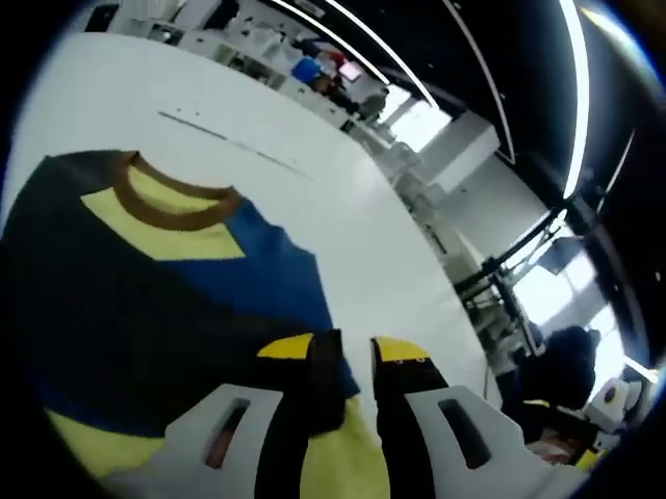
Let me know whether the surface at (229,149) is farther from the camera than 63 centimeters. No
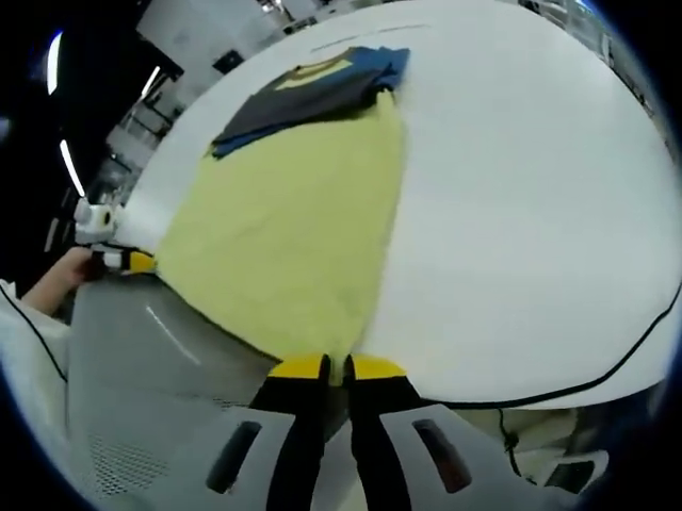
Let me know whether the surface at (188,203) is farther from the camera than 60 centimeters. No
